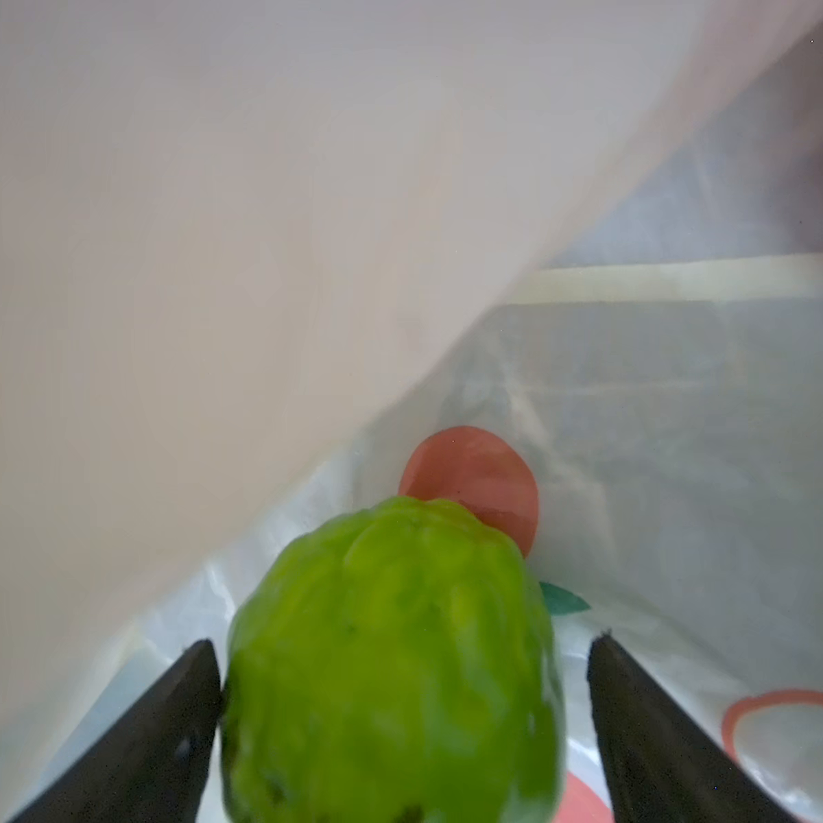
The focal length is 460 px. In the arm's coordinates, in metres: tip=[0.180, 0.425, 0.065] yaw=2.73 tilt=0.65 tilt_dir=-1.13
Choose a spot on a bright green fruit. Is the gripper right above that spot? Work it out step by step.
Bright green fruit: at (394, 704)
Where the gripper would land: (399, 662)
Gap right in the image: about 0.010 m
Gap up in the image: about 0.008 m (measured in the arm's xy plane; from this camera angle, the point appears below the landing spot)
Image right, in the arm's axes = (cos(yaw), sin(yaw)) = (cos(2.73), sin(2.73)) = (-0.916, 0.400)
Image up, in the arm's axes = (-sin(yaw), cos(yaw)) = (-0.400, -0.916)
Move = gap right * image right + gap up * image up = 0.010 * (-0.916, 0.400) + 0.008 * (-0.400, -0.916) = (-0.012, -0.003) m
Target = tip + move = (0.180, 0.425) + (-0.012, -0.003) = (0.168, 0.422) m
Length of the move = sqrt((-0.012)^2 + (-0.003)^2) = 0.012 m
Lined up (within 0.02 m)? 0.012 < 0.02, so yes
